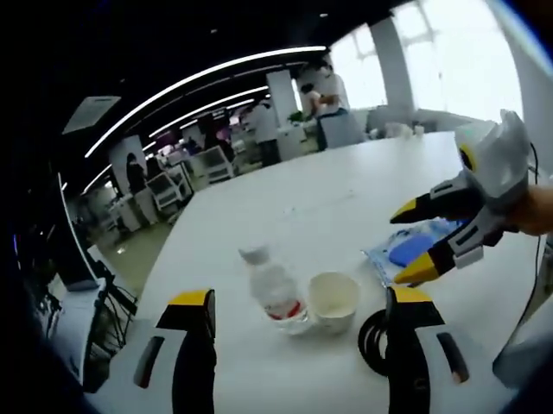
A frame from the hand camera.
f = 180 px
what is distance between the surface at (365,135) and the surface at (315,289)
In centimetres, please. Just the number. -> 226.1
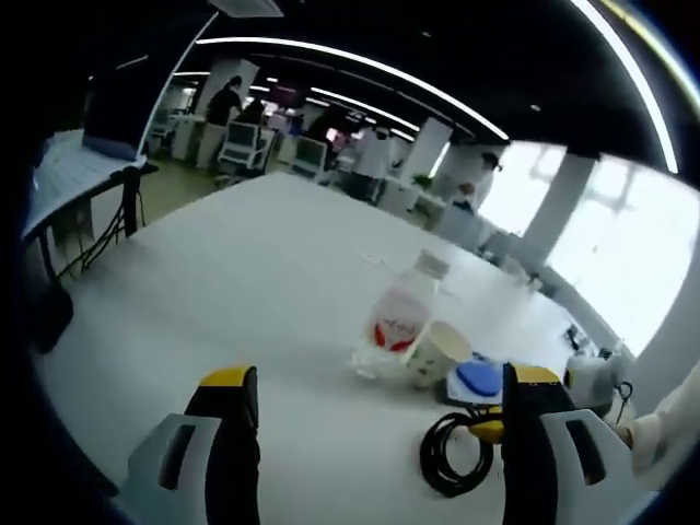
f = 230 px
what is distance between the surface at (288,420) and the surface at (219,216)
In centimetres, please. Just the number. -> 45.5
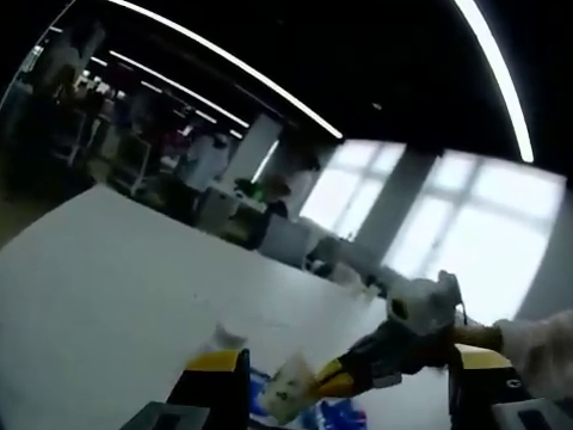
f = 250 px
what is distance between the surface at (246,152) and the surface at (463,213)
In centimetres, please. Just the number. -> 450.3
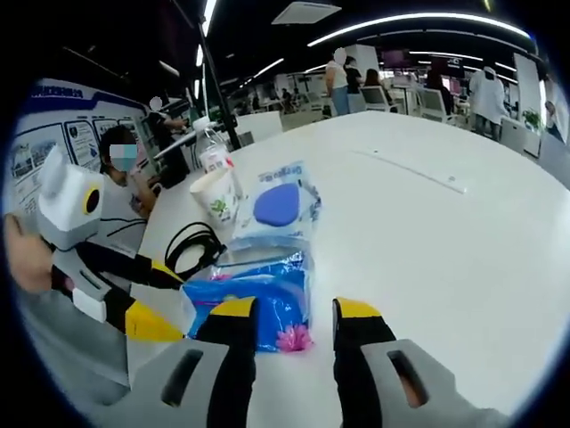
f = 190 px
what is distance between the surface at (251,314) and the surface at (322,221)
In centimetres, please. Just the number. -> 18.3
